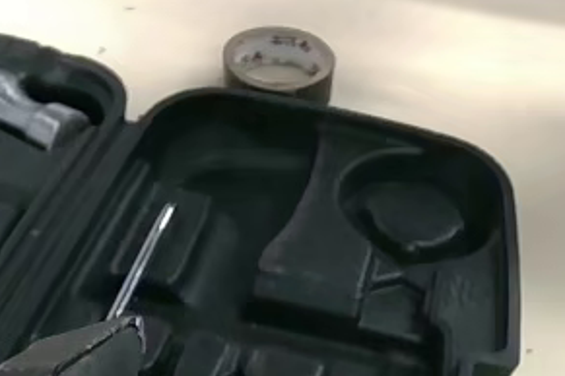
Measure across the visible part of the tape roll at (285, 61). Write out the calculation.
Physical size ≈ 5.0 cm
Edge pixels: (224, 50), (332, 71)
Size in the image = √((332 - 224)² + (71 - 50)²) = 110 px
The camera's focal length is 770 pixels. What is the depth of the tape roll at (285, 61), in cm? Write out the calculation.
Distance = focal length · physical size / size in the image = 770 · 5.0 / 110 = 35.0 cm
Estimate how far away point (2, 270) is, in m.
0.230
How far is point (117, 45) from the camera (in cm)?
34.3
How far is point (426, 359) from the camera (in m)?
0.240
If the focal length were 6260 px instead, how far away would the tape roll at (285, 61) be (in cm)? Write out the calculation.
Distance = focal length · physical size / size in the image = 6260 · 5.0 / 110 = 284.5 cm
